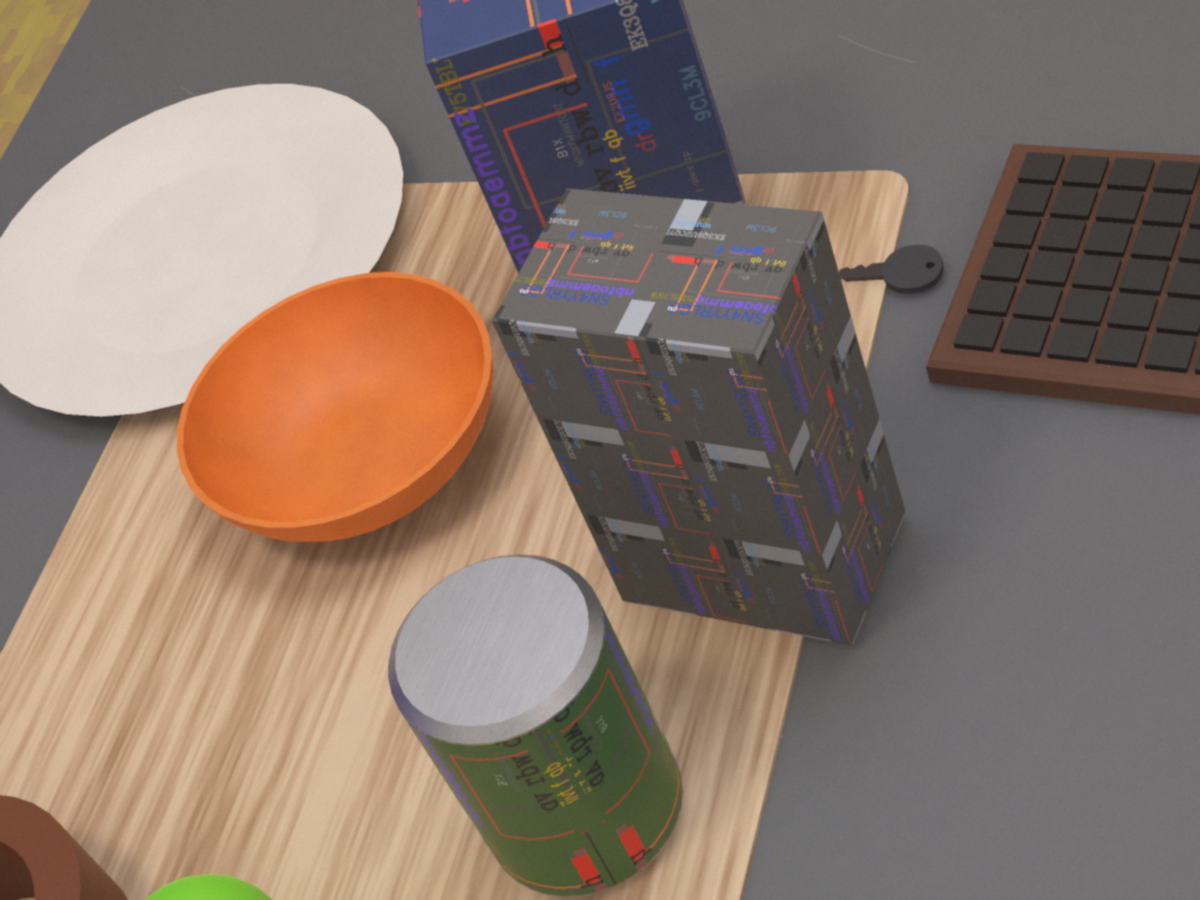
<question>between the can at pixel [537, 723] and the point at [294, 594] which is further from camera</question>
<answer>the point at [294, 594]</answer>
<question>Calculate the distance from the key at pixel [902, 270] to the plate at pixel [187, 241].</question>
<answer>about 36.7 centimetres</answer>
<question>From this vantage point, how far off is the key at pixel [902, 270]?</question>
<answer>about 86.6 centimetres</answer>
<question>What distance separates the plate at pixel [187, 241] from the camera?</question>
<answer>about 101.7 centimetres</answer>
<question>In terms of depth, which comes first from the camera: the point at [1041, 232] or the point at [835, 494]?</question>
<answer>the point at [835, 494]</answer>
